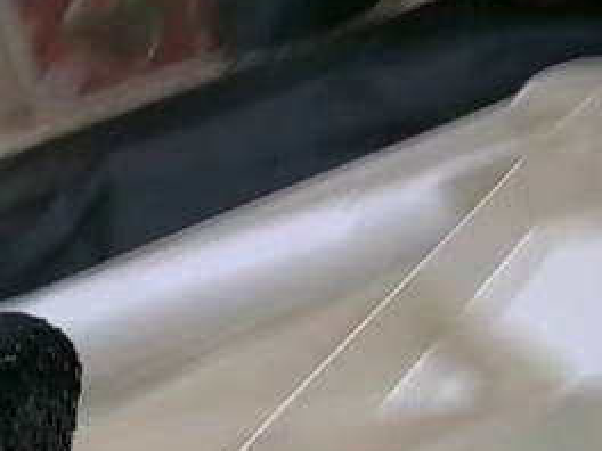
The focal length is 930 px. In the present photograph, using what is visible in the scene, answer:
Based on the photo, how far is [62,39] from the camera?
79.5 centimetres

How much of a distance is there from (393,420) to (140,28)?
607 millimetres

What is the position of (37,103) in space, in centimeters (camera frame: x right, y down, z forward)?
(-22.2, -10.3, 80.1)

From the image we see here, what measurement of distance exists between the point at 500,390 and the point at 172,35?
61.2 centimetres

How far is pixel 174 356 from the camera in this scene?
33.6cm

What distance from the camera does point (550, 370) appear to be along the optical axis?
0.880ft

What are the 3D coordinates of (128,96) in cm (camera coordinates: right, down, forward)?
(-14.1, -10.5, 77.9)

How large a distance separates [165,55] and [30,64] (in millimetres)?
113

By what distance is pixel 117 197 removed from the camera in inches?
20.19

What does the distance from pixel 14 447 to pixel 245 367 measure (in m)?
0.24

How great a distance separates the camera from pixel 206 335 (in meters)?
0.34

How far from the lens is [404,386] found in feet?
0.92

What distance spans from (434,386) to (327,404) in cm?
3.2

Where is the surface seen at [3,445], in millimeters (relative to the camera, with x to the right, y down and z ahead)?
(-26, 19, 81)

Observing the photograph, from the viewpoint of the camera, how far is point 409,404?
0.901 ft

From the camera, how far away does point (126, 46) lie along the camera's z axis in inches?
31.92

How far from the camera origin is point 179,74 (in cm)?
77.9
